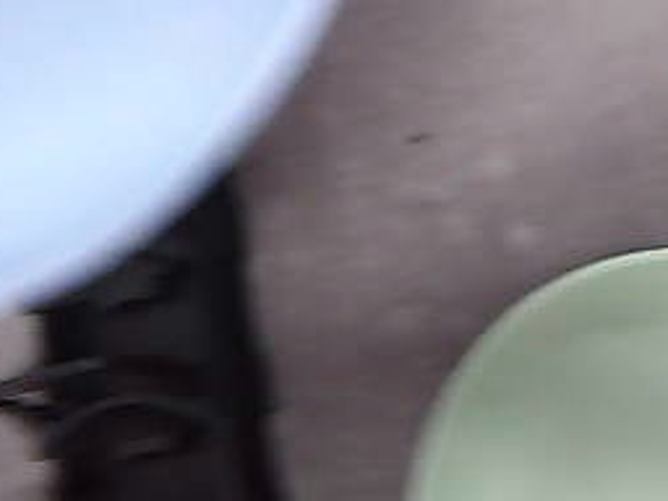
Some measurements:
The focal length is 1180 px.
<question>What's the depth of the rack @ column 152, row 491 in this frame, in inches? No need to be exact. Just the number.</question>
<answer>18</answer>
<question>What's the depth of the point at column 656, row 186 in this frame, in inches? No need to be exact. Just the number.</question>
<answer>14</answer>
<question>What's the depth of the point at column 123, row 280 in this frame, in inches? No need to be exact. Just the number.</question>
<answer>19</answer>
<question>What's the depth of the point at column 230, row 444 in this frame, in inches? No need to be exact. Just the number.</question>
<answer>18</answer>
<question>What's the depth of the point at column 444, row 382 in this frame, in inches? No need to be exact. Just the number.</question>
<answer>16</answer>
